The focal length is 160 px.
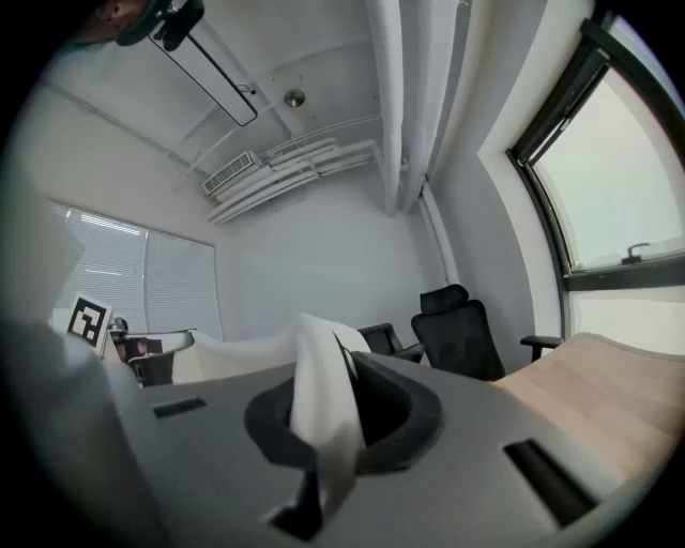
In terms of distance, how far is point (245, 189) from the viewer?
1.905 meters

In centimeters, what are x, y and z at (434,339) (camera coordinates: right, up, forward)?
(56.9, -44.2, 92.1)

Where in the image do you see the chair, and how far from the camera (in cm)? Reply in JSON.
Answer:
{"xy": [461, 333], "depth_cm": 87.4}

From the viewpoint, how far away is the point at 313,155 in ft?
5.616

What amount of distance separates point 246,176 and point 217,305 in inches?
77.59

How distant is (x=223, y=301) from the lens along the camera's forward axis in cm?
218.7

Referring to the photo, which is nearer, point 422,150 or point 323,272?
point 422,150

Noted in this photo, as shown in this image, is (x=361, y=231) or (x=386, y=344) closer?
(x=386, y=344)

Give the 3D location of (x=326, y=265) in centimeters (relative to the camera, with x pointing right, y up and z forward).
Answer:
(-24.1, 7.0, 206.6)

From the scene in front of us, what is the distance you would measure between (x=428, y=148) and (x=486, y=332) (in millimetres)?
1286

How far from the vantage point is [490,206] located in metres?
0.790

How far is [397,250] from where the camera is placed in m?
1.898

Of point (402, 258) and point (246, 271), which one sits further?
point (246, 271)

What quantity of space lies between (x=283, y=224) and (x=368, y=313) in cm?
177.4

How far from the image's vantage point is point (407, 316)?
1.787 meters

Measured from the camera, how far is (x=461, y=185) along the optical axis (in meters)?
1.030

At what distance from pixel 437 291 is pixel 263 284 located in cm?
221.8

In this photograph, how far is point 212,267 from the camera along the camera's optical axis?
7.146 ft
